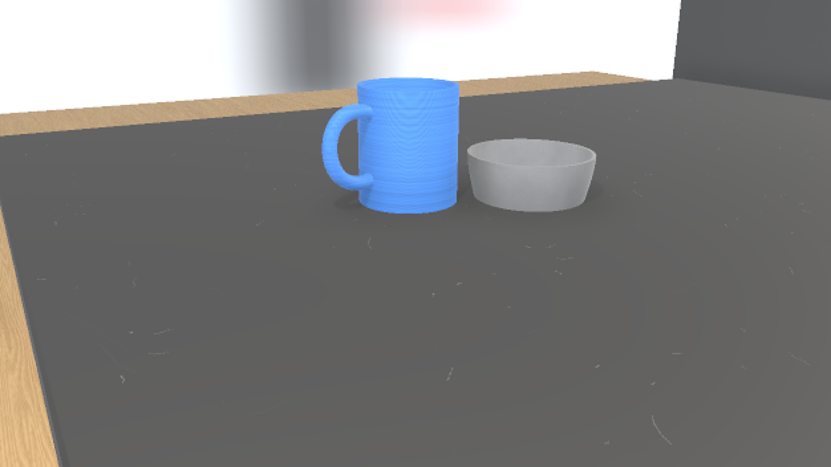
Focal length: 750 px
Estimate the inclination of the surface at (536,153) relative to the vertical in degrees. 8°
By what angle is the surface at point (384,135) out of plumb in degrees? 0°
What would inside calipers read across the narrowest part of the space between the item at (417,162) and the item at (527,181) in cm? 0.9 centimetres
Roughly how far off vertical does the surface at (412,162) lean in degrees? 0°
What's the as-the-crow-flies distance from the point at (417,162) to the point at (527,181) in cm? 7.6 centimetres
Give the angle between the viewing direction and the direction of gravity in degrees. 71°
